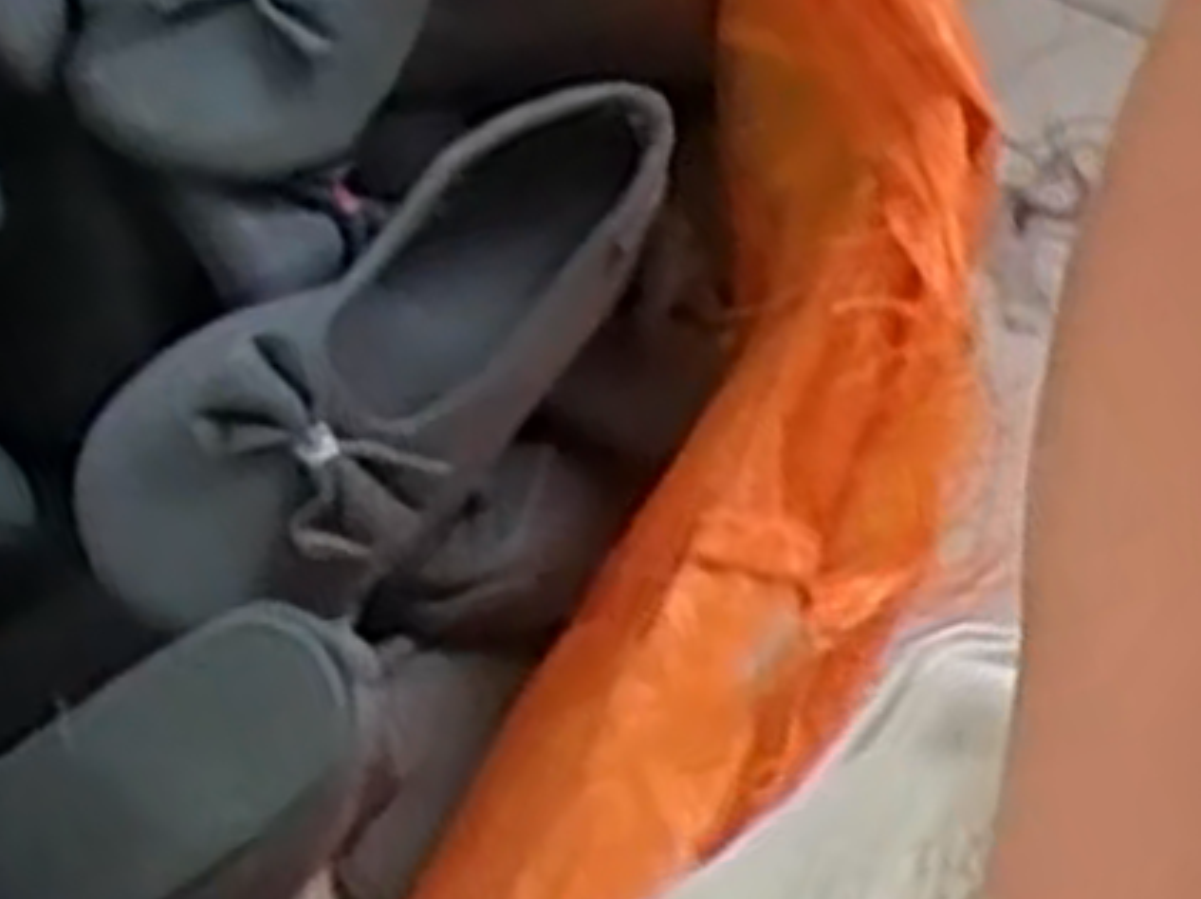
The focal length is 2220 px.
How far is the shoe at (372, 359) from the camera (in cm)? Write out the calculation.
Opposite edges: (123, 605), (660, 98)
Physical size across the view ≈ 22.8 cm
Apparent size = √((660 − 123)² + (605 − 98)²) = 739 px
Depth = focal length × physical size ÷ apparent size = 2220 × 22.8 ÷ 739 = 68.5 cm
